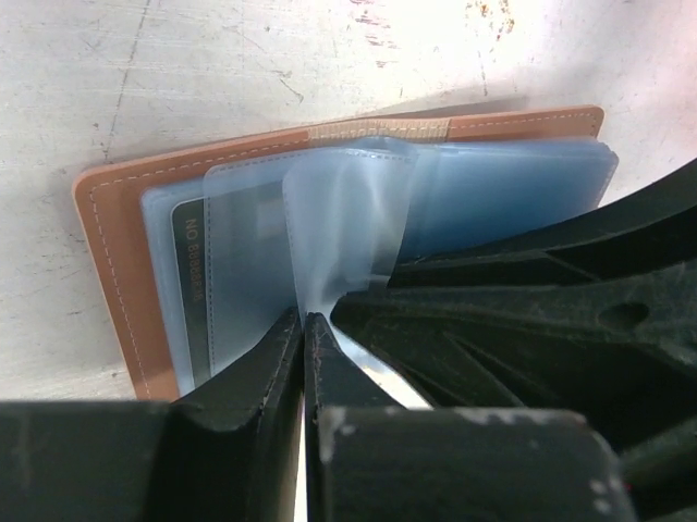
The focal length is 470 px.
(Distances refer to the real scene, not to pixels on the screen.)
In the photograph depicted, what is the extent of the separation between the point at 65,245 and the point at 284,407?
7.0cm

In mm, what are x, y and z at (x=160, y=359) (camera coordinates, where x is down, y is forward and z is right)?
(29, 135, -56)

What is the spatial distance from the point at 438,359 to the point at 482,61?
0.298ft

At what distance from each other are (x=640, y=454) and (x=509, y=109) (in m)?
0.111

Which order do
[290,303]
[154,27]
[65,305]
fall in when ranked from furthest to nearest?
[290,303] → [65,305] → [154,27]

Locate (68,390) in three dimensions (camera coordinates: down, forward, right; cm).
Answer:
(3.7, 12.9, -8.0)

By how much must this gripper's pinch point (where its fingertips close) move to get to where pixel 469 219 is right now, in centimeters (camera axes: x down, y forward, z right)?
(-3.2, 0.6, 5.3)

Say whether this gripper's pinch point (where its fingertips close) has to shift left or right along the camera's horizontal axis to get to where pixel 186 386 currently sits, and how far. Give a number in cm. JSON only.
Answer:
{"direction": "left", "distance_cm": 3.7}

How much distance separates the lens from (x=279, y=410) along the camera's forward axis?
72 mm

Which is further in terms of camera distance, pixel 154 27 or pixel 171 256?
pixel 171 256

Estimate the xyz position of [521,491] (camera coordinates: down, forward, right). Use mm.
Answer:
(14, 29, 11)

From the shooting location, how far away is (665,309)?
9.9cm

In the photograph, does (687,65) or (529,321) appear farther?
(687,65)

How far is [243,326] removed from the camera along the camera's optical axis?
14.3cm

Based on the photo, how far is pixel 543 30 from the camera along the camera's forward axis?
0.153 metres

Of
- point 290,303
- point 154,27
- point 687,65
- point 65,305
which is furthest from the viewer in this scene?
point 687,65

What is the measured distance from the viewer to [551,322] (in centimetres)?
10.8

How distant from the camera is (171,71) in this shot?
0.100 m

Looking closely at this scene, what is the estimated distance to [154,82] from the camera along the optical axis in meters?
0.099

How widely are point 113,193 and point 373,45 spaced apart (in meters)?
0.075

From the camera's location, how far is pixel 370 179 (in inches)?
5.30

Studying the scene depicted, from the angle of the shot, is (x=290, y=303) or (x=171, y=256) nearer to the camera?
(x=171, y=256)

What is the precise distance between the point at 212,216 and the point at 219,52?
39 millimetres

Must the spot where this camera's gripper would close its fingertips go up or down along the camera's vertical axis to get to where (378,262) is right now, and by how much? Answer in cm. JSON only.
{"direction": "up", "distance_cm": 1.8}

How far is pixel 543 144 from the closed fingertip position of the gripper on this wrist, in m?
0.094

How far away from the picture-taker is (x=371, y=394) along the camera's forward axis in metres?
0.082

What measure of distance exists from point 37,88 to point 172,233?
4.1 cm
